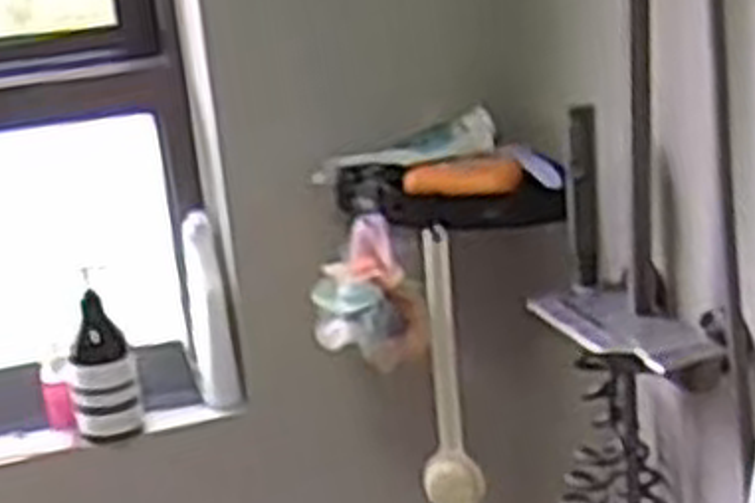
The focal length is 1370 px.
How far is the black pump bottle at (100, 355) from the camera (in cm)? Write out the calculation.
Opposite edges: (82, 270), (114, 442)
Real span ≈ 19.9 cm
Span in pixels = sqrt((114 - 82)^2 + (442 - 270)^2) = 175 px
Depth = focal length * real span / span in pixels = 1370 * 19.9 / 175 = 155.8 cm
